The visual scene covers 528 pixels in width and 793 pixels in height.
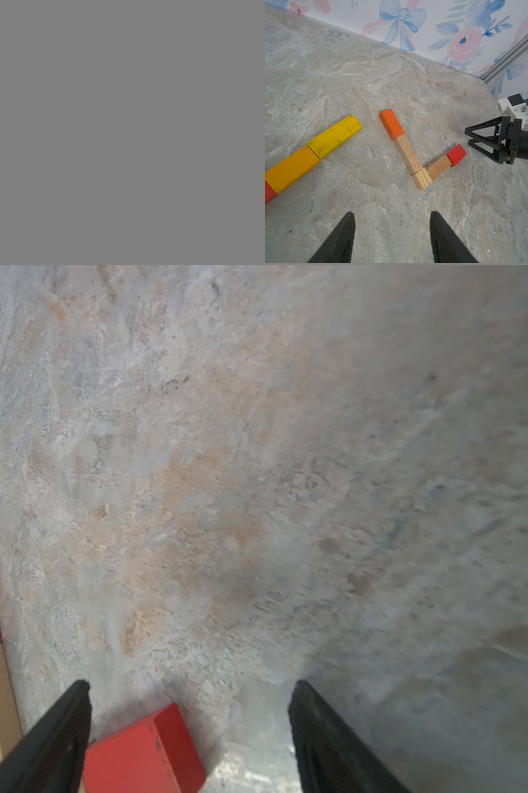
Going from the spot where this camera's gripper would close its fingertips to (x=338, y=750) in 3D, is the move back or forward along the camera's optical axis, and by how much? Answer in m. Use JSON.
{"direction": "back", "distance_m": 0.021}

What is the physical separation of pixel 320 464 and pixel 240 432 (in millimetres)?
32

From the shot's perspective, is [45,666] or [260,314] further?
[45,666]

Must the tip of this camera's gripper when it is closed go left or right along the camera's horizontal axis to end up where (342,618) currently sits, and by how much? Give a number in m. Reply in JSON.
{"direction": "right", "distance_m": 0.046}

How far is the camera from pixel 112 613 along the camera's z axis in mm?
137

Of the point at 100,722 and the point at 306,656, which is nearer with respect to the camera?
the point at 306,656

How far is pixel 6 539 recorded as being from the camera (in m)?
0.176

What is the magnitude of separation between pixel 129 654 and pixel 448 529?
0.132 metres

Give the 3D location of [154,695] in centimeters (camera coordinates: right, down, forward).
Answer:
(-5.0, 7.1, 12.8)

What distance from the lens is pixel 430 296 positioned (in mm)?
95

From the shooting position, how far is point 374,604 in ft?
0.324

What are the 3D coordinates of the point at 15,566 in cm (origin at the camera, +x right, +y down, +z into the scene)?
(-17.1, 2.5, 17.1)

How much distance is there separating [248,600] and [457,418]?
79mm

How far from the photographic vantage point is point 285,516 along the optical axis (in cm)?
10.8

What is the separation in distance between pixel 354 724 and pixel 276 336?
12.2cm

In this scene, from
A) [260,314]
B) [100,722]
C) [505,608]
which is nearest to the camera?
[505,608]

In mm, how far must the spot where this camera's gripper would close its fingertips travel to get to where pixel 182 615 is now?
36

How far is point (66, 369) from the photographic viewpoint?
0.152m

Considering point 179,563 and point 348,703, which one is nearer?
point 348,703

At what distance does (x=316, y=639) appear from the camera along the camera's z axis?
0.104 metres

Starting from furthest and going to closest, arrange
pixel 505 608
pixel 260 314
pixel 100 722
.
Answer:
pixel 100 722, pixel 260 314, pixel 505 608

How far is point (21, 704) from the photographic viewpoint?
0.547ft

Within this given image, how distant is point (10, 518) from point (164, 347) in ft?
0.517

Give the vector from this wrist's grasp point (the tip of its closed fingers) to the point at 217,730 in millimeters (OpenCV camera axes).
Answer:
(3, 24, 24)

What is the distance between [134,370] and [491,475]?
0.455 feet

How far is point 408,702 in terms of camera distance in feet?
0.314

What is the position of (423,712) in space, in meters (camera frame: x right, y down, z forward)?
(0.042, 0.047, 0.094)
